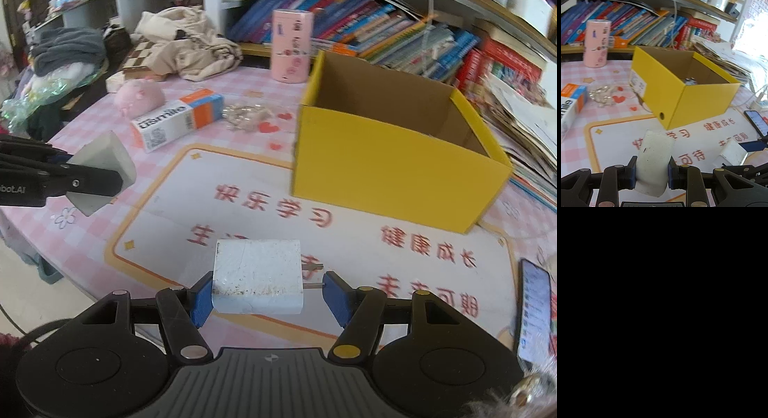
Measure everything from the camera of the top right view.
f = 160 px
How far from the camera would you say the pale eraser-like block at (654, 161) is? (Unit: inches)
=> It's 4.8 in away.
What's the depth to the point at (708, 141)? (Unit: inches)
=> The depth is 14.3 in.
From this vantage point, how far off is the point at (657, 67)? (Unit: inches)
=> Roughly 13.7 in.
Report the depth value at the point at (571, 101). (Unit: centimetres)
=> I'd say 28.1 cm.
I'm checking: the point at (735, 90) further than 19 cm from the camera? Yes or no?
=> Yes
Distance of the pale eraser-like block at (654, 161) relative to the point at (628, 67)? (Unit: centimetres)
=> I'd say 50.3 cm.
